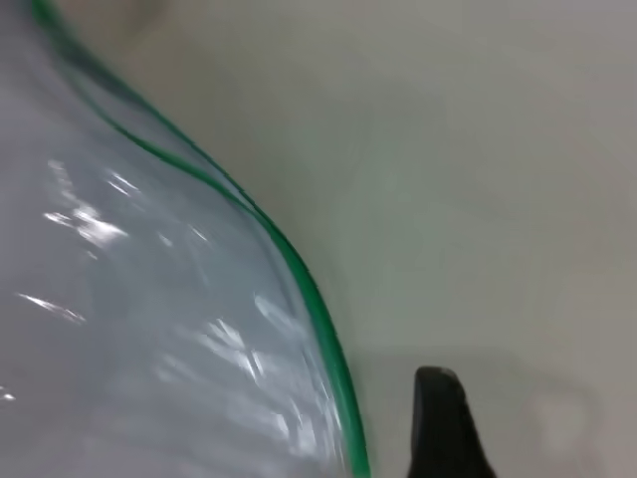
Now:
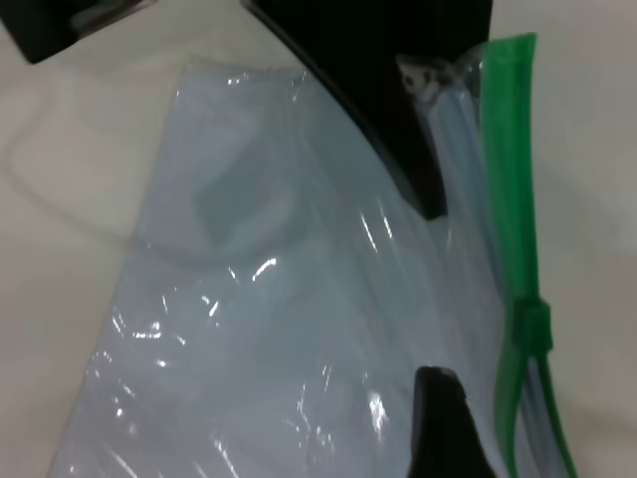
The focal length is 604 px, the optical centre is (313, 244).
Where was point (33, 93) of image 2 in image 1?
out of view
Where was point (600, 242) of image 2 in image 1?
[338, 66]
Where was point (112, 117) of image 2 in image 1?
out of view
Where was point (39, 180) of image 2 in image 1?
out of view
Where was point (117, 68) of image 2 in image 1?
out of view
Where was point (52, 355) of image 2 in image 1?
out of view
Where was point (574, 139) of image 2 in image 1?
out of view
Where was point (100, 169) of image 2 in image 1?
out of view
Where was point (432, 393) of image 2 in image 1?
on the gripper
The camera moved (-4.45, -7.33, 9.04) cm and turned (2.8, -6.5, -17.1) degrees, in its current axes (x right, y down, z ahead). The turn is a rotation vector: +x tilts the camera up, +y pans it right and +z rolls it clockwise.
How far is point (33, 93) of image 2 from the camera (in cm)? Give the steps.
In image 1: out of view, so can't triangulate
Depth ~ 31.2 cm
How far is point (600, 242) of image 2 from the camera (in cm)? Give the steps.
In image 1: (338, 66)
Lens distortion: small
With the camera's turn undone = (338, 66) rotated by (-2.8, 6.5, 17.1) degrees = (453, 120)
Parallax in x = 453 - 600 = -147 px
Pixels from centre = 453 - 313 = 140 px
Depth = (focal length * move right - pixels from centre * move ahead) / parallax = (604 * (-4.45) - 140 * 9.04) / (-147) = (-2687.8 - 1265.6) / (-147) = -3953.4 / (-147) = 26.9 cm
